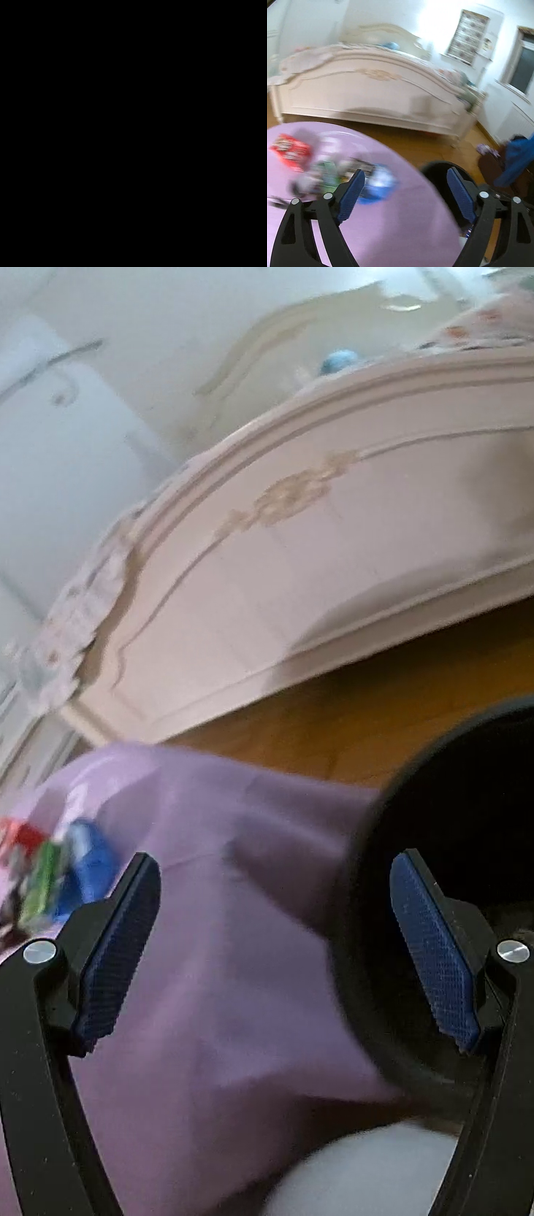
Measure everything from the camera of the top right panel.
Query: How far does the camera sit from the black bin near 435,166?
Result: 0.448m.
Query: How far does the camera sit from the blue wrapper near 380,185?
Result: 0.188m.
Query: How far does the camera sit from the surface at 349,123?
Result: 1.152m.
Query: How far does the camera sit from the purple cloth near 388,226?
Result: 0.154m.
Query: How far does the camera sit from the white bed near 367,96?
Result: 0.882m.
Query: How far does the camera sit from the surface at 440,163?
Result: 0.446m.
